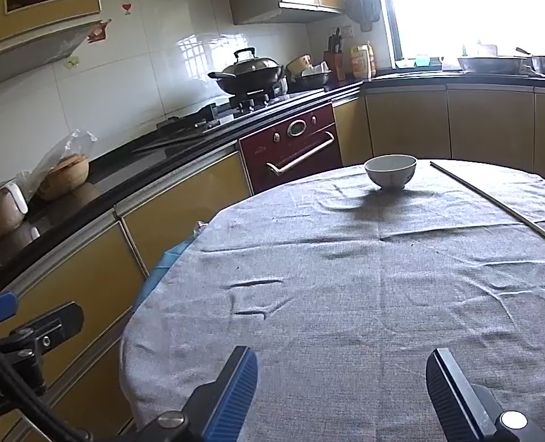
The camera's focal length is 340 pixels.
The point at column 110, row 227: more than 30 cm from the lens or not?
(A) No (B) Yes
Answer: B
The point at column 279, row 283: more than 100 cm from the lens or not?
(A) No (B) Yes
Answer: A
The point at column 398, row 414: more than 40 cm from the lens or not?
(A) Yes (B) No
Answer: B
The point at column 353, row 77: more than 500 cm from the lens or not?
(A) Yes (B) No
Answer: B
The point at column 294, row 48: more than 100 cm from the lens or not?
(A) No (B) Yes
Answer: B
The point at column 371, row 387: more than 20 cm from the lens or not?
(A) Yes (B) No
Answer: A
